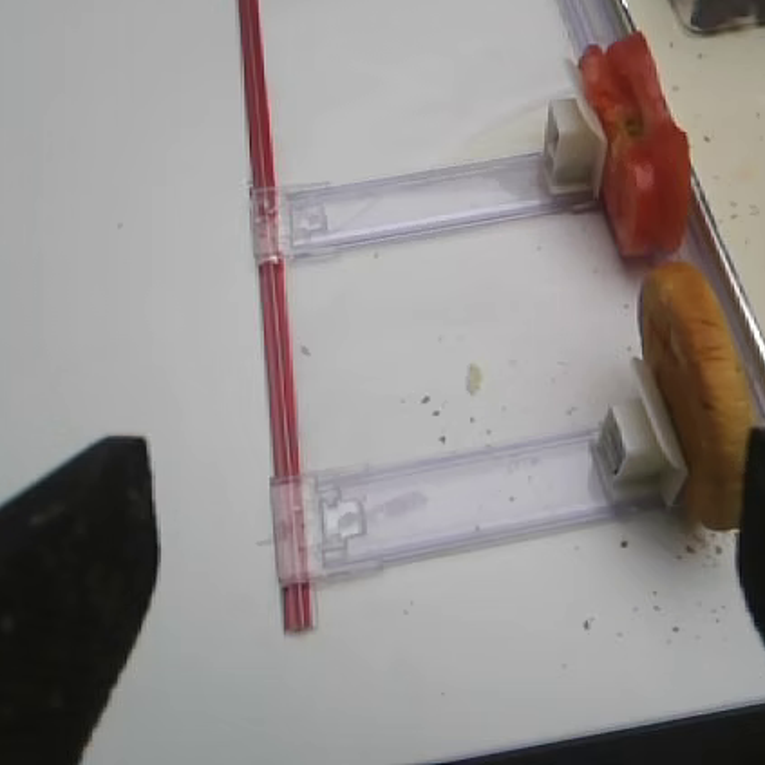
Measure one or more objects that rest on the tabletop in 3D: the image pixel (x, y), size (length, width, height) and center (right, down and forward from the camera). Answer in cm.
red tomato slice: [646, 178], [8.4, 2.5, 6.7], [10.1, -8.9, 35.3] cm

